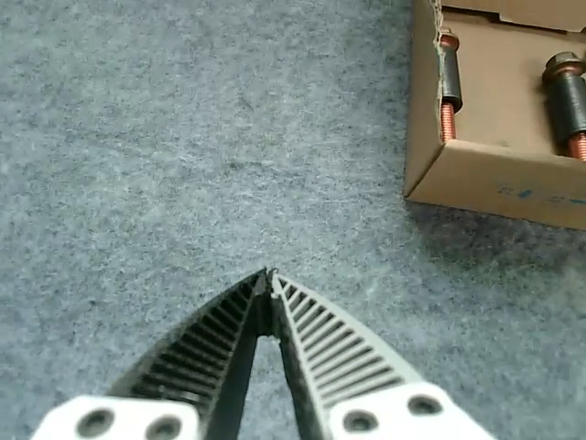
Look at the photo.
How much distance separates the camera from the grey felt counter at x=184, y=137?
Approx. 214 mm

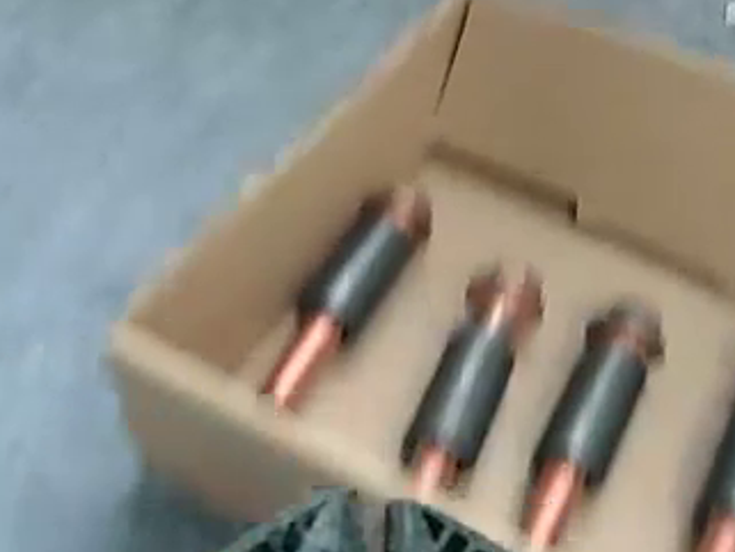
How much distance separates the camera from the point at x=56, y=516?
Approx. 232 mm

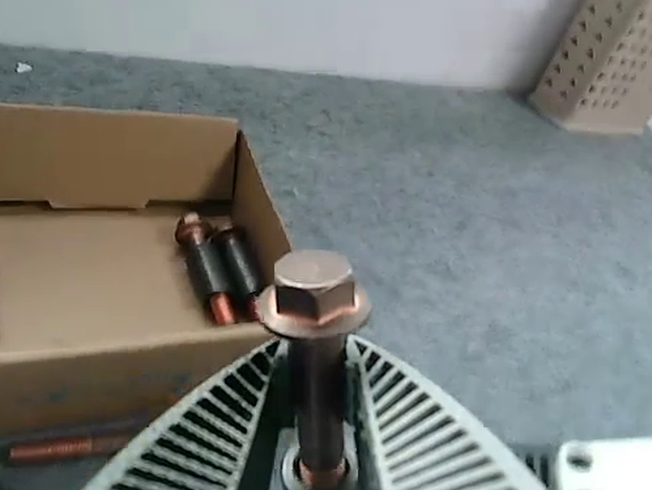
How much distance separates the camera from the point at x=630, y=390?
Approx. 356 mm

